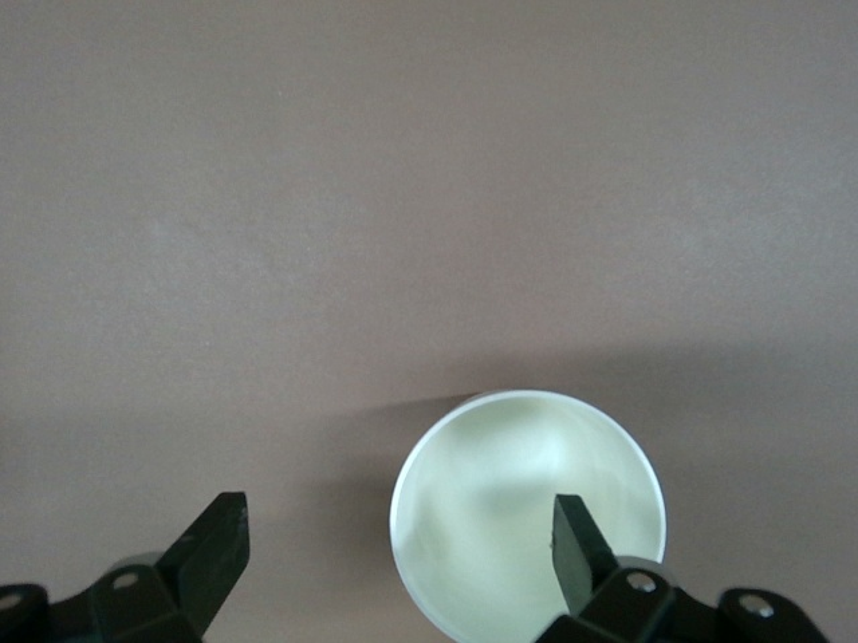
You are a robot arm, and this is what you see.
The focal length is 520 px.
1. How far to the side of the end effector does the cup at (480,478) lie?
Right 1.2in.
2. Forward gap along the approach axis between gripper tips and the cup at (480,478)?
2.5in.
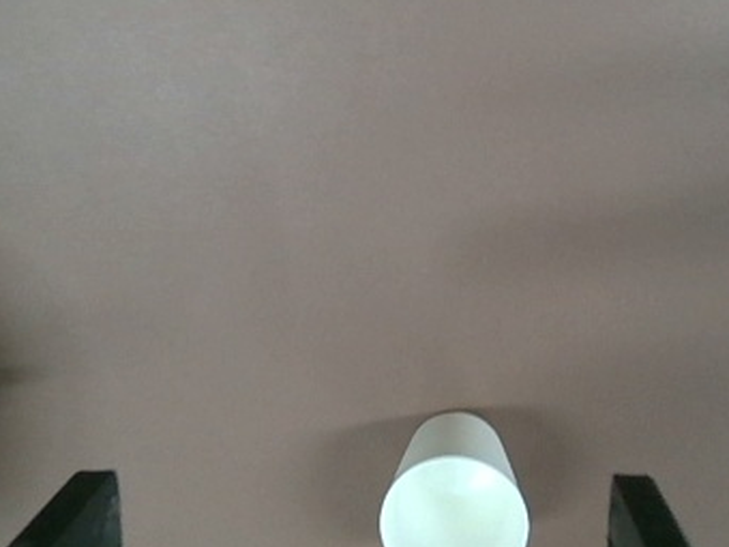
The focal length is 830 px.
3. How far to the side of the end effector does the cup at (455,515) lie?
Right 1.2in.
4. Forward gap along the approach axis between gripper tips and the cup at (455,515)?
10.1in.
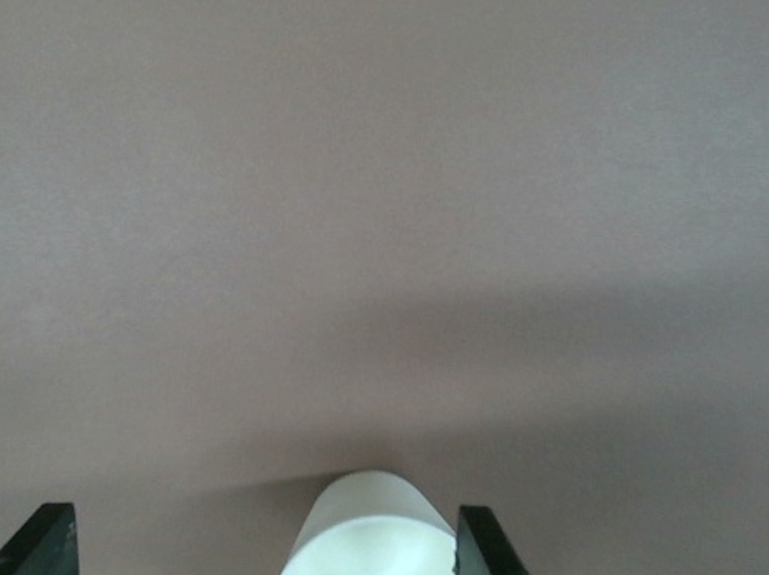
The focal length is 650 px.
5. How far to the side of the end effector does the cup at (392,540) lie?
Right 1.9in.
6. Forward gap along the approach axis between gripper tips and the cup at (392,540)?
5.0in.
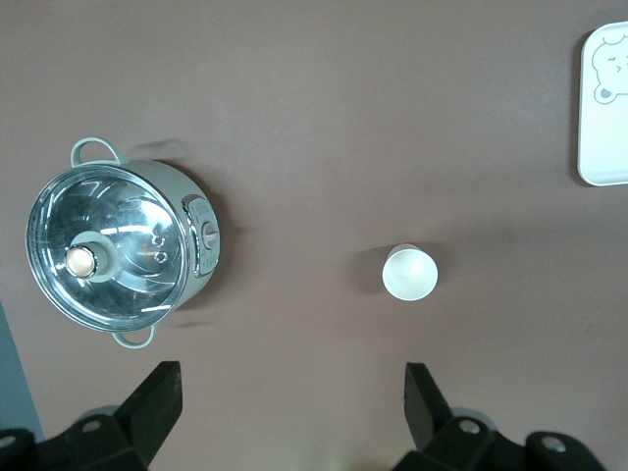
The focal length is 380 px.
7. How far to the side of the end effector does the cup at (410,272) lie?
Right 5.6in.
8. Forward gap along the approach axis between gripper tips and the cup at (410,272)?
15.0in.
